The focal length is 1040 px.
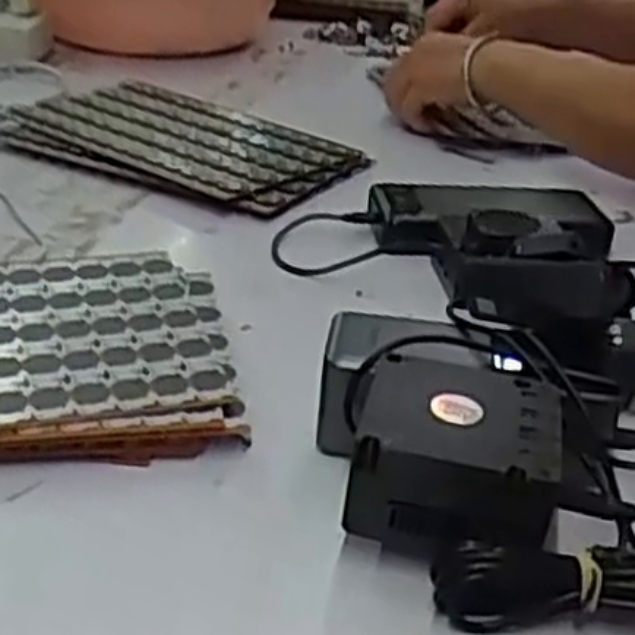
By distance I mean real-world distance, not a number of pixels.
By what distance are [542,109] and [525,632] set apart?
1.678 feet

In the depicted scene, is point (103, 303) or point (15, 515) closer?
point (15, 515)

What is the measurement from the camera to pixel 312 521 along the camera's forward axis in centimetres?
43.8

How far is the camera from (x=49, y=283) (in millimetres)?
558

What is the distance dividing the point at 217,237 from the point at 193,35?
54.1cm

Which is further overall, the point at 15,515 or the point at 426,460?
the point at 15,515

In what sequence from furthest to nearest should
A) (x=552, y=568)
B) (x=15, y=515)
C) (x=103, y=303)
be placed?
(x=103, y=303) > (x=15, y=515) > (x=552, y=568)

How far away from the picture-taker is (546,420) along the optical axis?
0.403m

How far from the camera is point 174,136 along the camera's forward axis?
0.828 meters

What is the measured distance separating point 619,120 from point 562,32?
1.512 feet

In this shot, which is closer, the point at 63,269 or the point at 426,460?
the point at 426,460

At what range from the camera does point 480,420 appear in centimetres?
40.0

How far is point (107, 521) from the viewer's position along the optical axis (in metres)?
0.425

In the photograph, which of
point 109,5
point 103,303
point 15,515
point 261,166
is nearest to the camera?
point 15,515

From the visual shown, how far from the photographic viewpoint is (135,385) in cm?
47.4

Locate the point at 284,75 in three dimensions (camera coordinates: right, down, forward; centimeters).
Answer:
(-3.5, -25.9, 112.0)

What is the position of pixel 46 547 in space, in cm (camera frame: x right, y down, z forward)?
(-10.8, 9.2, 40.9)

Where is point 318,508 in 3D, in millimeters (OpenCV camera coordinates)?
(0, 82, 445)

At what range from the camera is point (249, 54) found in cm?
116.3

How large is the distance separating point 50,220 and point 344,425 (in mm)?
321

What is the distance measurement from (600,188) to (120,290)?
41.1cm

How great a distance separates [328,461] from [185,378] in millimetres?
78

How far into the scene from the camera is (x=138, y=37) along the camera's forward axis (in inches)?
44.40
